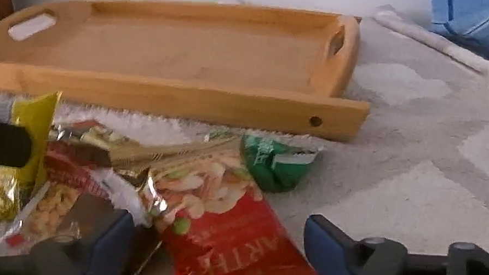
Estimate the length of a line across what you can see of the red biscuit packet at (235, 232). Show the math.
Real size ≈ 4.3 cm
Endpoints: (171, 254), (277, 218)
Apparent size = sqrt((277 - 171)^2 + (254 - 218)^2) = 112 px
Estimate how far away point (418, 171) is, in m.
0.223
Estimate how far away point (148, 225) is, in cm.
16.8
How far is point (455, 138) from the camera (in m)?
0.252
